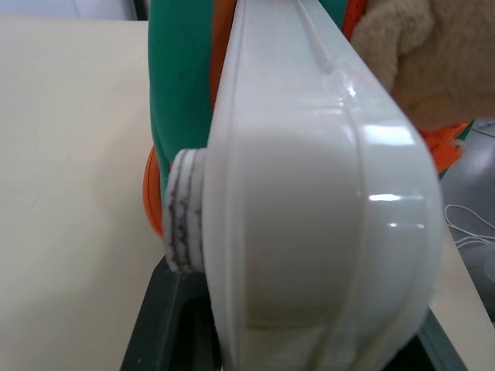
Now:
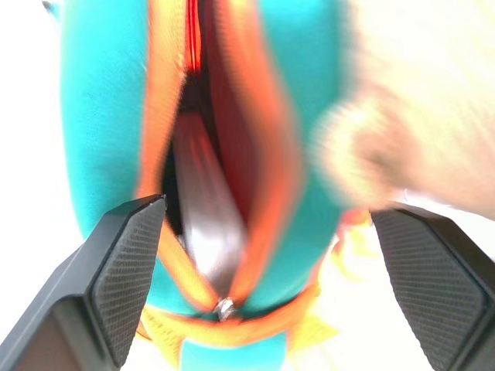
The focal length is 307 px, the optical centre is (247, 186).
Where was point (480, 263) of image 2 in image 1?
on the gripper
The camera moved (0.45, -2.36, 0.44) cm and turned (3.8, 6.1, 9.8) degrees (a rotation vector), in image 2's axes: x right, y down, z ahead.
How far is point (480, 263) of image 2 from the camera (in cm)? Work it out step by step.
In image 1: it moves with the camera, so can't triangulate
Depth ≈ 6.4 cm
